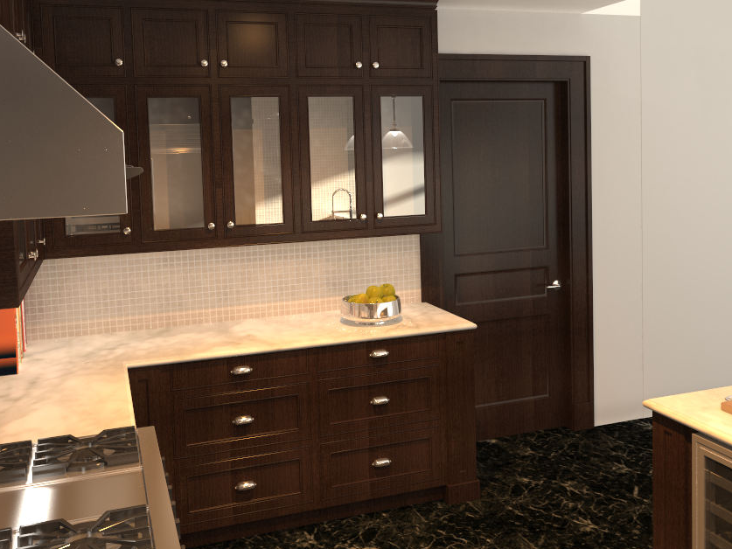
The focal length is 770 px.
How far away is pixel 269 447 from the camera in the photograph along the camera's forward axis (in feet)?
12.1

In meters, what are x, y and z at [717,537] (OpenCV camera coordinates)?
(1.08, 0.80, 2.46)

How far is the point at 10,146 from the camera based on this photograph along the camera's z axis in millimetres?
1474

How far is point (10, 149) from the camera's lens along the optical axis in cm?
147

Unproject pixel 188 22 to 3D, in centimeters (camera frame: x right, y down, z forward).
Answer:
(-84, -119, 357)

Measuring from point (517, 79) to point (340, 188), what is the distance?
54.3 inches

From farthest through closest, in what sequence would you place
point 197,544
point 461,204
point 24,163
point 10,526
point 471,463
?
point 461,204 → point 471,463 → point 197,544 → point 10,526 → point 24,163

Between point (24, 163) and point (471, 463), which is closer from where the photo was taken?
point (24, 163)

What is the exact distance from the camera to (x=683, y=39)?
4856mm

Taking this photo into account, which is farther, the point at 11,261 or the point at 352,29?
the point at 352,29

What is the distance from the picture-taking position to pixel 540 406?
16.3ft

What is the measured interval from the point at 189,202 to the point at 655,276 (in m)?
3.05

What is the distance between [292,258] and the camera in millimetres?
4203

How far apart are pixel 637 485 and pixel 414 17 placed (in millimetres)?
2716

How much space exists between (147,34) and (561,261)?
9.25 ft

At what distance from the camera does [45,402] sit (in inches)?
113

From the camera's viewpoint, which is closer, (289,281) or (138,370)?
(138,370)

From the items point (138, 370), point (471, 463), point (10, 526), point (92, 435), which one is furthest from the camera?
point (471, 463)

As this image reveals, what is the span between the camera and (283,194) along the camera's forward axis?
151 inches

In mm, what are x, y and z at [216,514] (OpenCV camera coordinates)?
(-680, 1084, 3635)

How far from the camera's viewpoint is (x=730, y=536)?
240 cm

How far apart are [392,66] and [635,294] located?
2.26 m

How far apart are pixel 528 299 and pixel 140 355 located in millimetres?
2426
